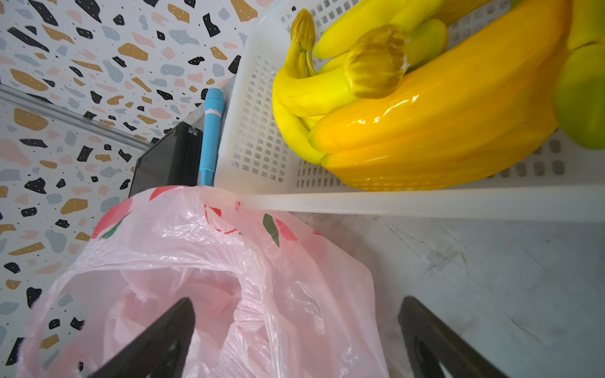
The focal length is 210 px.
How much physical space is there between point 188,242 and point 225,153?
0.112 m

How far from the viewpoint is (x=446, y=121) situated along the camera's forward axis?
0.474 ft

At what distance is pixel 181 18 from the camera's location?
0.445m

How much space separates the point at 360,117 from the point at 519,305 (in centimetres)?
17.4

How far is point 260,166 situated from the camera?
0.916 feet

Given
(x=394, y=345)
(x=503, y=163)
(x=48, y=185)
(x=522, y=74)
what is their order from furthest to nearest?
(x=48, y=185) > (x=394, y=345) > (x=503, y=163) > (x=522, y=74)

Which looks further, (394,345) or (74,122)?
(74,122)

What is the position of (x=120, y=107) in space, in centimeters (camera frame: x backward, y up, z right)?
(-65.4, 23.2, -54.9)

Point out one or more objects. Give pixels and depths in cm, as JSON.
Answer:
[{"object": "stem", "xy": [376, 62], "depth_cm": 12.0}, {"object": "basket", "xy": [262, 131], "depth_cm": 29.1}, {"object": "bananas", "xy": [441, 114], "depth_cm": 14.1}, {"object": "bag", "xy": [195, 261], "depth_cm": 17.6}]

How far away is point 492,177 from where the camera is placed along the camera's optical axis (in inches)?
7.09

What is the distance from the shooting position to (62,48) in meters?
0.489

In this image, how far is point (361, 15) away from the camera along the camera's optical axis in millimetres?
190

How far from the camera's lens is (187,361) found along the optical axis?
16.6 centimetres

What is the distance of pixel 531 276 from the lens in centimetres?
15.4

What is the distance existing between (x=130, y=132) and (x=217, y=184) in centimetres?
74.5

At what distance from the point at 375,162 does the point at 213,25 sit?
1.589 feet

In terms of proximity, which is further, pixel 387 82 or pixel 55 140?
pixel 55 140

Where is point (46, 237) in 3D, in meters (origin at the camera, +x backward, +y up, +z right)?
(-0.587, -0.130, -0.699)
